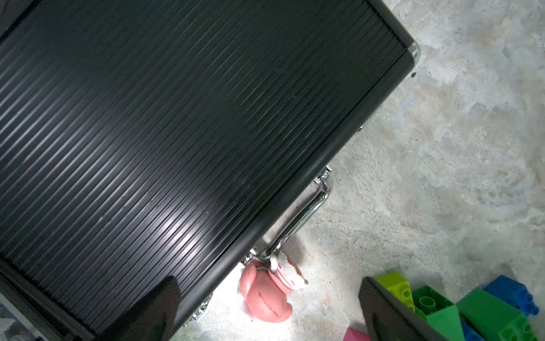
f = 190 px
to point at the ribbed black case @ (176, 132) how must the gripper move in left right and up down
left: 6.2 centimetres, up: 5.3 centimetres
To get my fingers lined up with the chrome handle @ (304, 219), which way and how far do I move sideways?
right: 3.5 centimetres
What's the depth to the chrome handle @ (304, 219)?
18.8 centimetres
What is the forward (approach-axis) distance from the jaw tips to the ribbed black case @ (176, 132)?
6.4 centimetres
